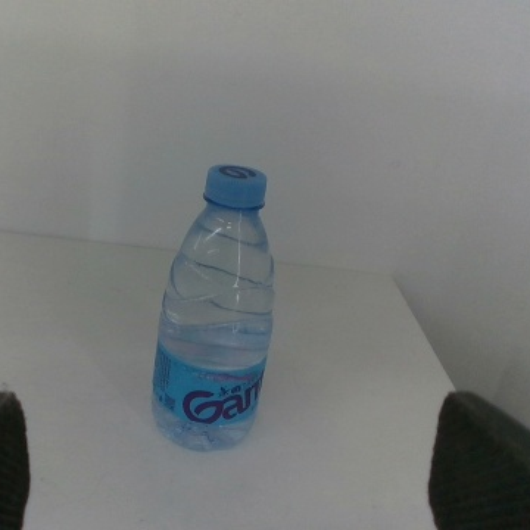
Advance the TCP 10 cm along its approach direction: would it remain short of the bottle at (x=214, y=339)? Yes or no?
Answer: yes
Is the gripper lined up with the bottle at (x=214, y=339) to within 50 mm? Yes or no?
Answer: no
